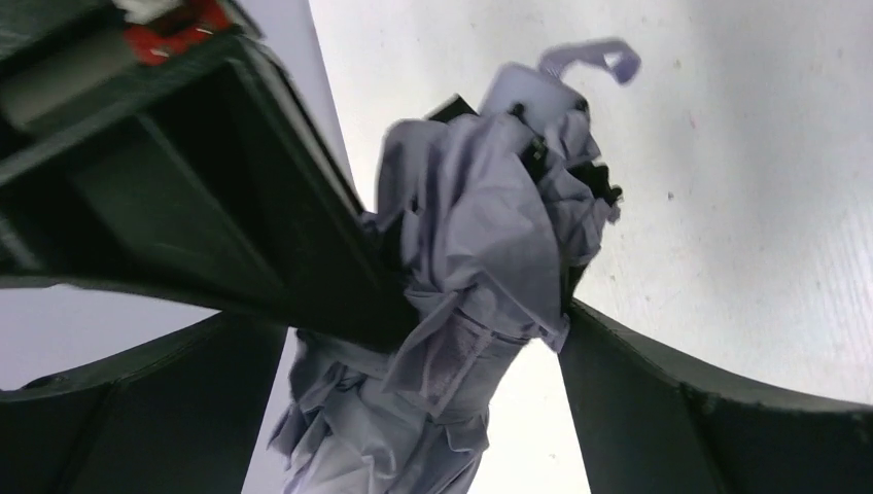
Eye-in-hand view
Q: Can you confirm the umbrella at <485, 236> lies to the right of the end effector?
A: Yes
